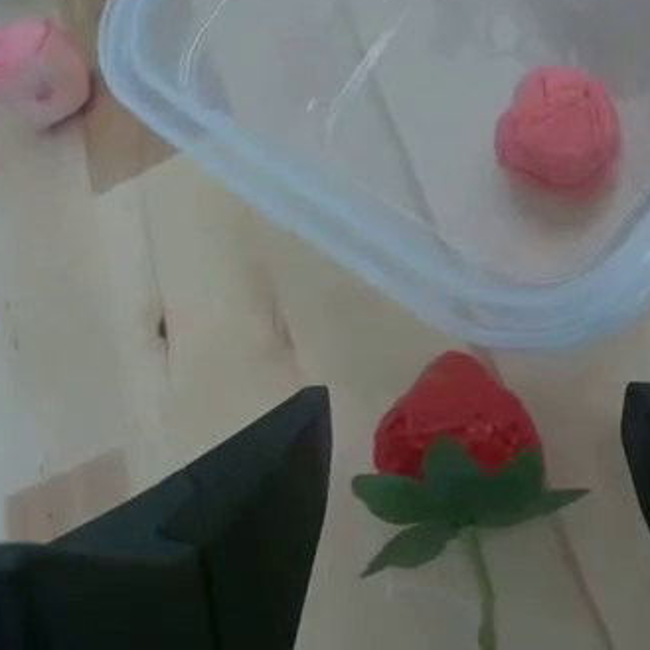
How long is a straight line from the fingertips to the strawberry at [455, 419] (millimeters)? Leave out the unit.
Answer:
8
